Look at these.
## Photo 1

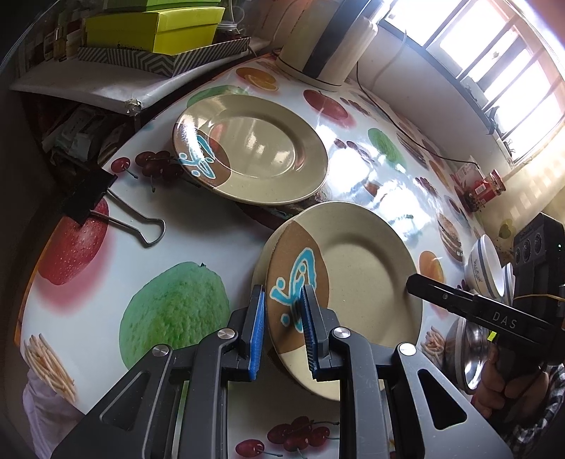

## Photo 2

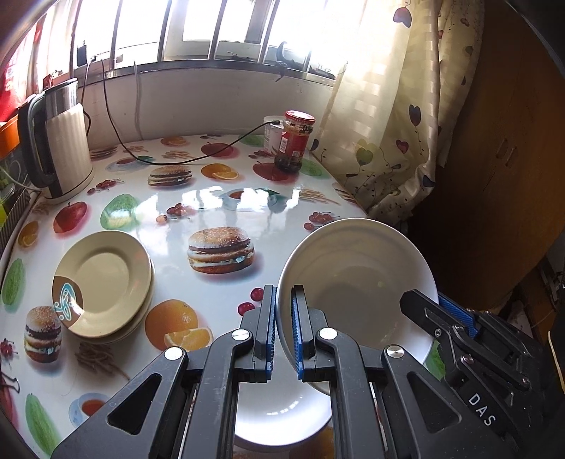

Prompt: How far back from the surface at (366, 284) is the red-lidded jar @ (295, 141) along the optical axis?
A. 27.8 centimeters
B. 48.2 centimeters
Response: A

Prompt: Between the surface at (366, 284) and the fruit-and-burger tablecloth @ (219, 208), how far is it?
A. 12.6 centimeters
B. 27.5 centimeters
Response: B

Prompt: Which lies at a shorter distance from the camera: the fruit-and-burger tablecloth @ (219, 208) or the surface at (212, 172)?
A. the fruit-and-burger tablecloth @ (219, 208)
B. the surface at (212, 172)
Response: A

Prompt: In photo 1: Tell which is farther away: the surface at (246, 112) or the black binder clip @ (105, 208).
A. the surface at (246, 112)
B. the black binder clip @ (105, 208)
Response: A

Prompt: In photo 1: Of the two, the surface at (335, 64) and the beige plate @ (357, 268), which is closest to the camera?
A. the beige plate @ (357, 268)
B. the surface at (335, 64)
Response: A

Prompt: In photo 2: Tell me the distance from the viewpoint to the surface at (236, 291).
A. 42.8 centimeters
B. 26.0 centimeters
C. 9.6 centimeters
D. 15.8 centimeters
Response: B

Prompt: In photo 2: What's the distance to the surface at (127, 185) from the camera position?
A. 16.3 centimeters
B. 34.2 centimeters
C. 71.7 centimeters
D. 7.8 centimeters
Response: B

